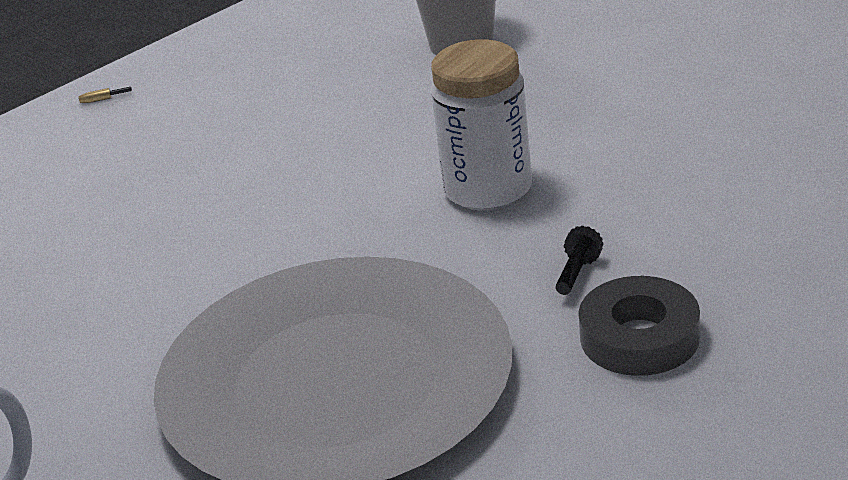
(1) I'd like the distance from the camera to the bolt seen at (579,254). Round it.
Solution: 35 inches
(2) How far off is the point at (206,53) from whoever took this picture? Round it.
Solution: 48 inches
(3) Let me know how far beyond the point at (447,444) the jar seen at (481,124) sits along the viewing direction. Round it.
Solution: 6 inches
